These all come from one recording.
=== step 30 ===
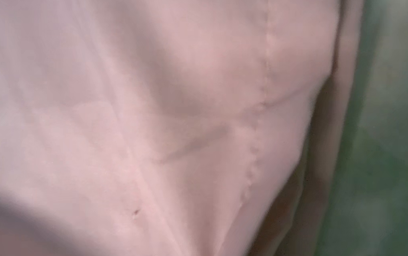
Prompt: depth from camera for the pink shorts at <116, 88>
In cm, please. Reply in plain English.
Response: 10.2 cm.

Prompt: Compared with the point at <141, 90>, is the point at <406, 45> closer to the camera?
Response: Yes

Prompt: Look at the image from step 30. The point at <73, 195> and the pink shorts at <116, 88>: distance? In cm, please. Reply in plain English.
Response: My estimate is 5.0 cm.

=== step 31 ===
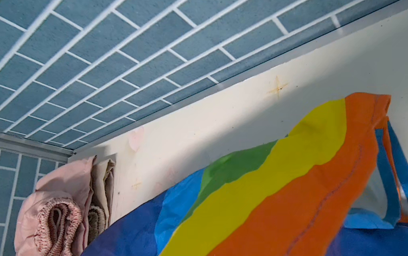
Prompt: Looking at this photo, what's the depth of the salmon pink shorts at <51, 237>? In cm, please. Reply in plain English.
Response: Depth: 52.5 cm.

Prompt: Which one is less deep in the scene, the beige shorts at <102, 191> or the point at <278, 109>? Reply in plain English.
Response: It's the point at <278, 109>.

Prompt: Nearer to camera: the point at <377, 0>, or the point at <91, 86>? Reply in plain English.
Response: It's the point at <377, 0>.

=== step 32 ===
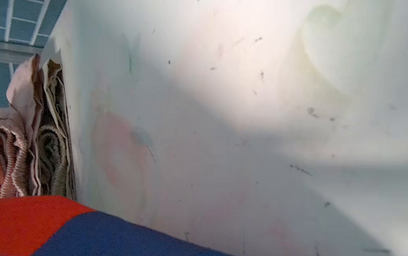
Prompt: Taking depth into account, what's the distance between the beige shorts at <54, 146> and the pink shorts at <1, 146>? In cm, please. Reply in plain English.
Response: Straight line: 6.5 cm.

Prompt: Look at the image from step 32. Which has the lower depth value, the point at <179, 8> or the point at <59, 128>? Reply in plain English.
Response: The point at <179, 8>, it seems.

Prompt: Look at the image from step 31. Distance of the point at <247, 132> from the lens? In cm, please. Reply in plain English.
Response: Looks like 39.5 cm.

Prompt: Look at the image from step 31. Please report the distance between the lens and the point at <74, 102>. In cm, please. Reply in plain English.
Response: Roughly 59.4 cm from the viewpoint.

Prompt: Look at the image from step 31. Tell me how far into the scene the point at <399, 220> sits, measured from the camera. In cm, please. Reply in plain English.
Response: It's about 21.2 cm away.

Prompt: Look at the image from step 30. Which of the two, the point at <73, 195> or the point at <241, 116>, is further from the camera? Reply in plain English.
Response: The point at <73, 195> sits farther back.

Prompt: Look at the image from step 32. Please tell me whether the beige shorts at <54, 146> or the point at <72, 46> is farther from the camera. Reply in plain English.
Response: My answer is the beige shorts at <54, 146>.

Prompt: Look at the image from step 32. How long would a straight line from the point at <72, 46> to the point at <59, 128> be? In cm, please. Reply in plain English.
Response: I get 12.5 cm.

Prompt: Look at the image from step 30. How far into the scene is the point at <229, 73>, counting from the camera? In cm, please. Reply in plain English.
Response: That's 8.6 cm.

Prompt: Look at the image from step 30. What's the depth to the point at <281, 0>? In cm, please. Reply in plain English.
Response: It's about 8.0 cm away.

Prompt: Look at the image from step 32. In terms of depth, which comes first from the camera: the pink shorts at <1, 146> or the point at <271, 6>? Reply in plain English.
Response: the point at <271, 6>

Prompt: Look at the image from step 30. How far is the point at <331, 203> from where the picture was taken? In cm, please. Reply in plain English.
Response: The depth is 8.1 cm.

